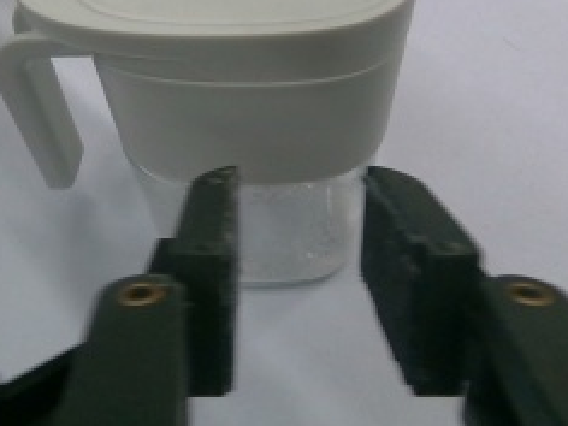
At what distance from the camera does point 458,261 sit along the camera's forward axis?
7.6cm

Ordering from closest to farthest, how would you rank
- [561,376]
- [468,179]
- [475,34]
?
[561,376], [468,179], [475,34]

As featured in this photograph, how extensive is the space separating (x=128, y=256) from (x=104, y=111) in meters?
0.077

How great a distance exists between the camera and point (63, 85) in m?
0.241

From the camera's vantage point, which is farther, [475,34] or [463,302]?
[475,34]

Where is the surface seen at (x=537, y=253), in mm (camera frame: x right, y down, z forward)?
(92, 15, 196)

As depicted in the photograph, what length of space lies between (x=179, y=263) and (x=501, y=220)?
16.1 centimetres

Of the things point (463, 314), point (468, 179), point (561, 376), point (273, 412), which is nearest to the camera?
point (561, 376)

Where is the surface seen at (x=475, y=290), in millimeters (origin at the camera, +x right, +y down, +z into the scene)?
(27, 11, 75)

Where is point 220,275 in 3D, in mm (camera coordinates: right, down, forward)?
(-9, 9, 76)

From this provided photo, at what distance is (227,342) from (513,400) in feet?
0.129

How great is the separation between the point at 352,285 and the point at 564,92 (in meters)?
0.138

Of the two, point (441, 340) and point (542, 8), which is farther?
point (542, 8)

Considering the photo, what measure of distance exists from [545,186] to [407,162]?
54mm

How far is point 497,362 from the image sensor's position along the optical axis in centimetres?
6.7

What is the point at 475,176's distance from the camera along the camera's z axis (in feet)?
0.702

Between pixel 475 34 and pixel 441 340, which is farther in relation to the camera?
pixel 475 34

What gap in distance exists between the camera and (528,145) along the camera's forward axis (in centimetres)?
22.2

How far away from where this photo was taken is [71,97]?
9.35 inches

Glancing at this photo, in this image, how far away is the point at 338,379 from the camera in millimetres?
172

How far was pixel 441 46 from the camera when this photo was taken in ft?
0.834

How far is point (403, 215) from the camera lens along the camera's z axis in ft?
0.281
